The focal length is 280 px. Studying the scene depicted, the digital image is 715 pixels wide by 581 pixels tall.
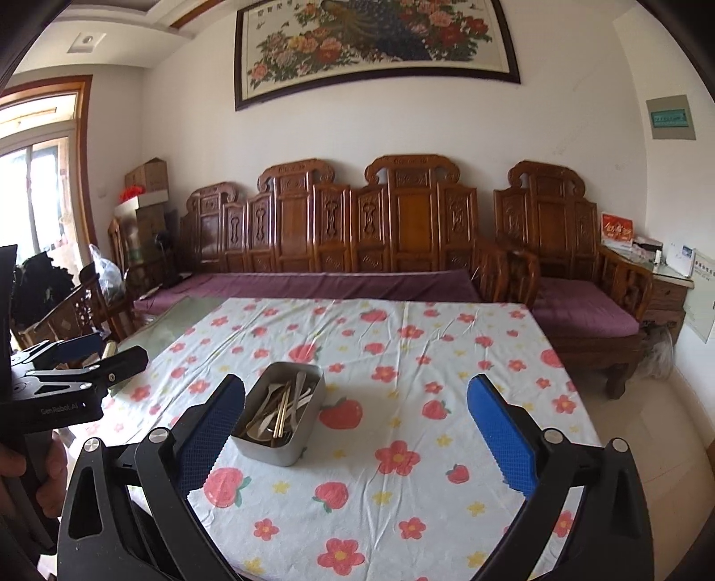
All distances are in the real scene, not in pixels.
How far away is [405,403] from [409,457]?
0.403 ft

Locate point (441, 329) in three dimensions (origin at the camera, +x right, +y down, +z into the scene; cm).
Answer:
(22.9, 7.4, 71.3)

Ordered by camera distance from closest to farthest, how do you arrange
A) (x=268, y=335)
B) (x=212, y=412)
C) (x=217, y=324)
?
(x=212, y=412) → (x=268, y=335) → (x=217, y=324)

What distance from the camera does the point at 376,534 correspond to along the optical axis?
26.1 cm

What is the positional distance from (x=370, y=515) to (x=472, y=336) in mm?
508

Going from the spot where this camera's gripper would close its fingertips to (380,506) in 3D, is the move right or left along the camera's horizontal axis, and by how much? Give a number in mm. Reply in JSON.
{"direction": "right", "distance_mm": 33}

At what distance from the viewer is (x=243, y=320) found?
844mm

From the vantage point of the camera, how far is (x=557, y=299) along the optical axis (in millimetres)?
969

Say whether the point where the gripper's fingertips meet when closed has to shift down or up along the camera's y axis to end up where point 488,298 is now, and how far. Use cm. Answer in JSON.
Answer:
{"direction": "up", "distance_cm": 5.0}

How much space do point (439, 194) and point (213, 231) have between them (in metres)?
1.531

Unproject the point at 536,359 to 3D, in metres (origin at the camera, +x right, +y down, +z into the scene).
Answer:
(0.429, 0.137, 0.545)

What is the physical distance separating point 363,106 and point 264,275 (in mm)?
1181

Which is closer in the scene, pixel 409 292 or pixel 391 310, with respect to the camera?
pixel 391 310

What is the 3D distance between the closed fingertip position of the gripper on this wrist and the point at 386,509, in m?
0.301

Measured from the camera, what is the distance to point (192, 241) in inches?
71.78

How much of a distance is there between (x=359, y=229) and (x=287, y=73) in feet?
3.811

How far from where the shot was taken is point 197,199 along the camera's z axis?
1.727 metres

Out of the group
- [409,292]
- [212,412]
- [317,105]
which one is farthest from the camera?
[317,105]

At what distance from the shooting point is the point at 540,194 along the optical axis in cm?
118.8

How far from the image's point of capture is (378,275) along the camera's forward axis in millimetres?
1441

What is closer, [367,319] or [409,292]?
[367,319]

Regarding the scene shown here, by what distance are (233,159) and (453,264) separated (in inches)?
62.43

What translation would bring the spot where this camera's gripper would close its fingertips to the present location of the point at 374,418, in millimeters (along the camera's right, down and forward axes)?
(32, 172, 331)

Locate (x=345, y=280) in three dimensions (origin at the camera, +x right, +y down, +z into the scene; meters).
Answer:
(-0.055, -0.109, 1.422)

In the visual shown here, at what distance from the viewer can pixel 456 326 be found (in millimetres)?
717

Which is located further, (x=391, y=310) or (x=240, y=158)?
(x=240, y=158)

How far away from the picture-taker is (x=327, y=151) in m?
1.454
